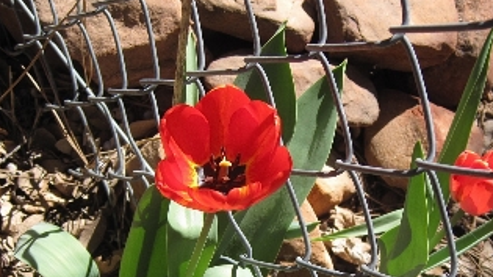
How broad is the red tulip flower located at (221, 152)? The red tulip flower located at (221, 152): about 7.6 cm.
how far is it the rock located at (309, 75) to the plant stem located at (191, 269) Straight line: 31.8 cm.
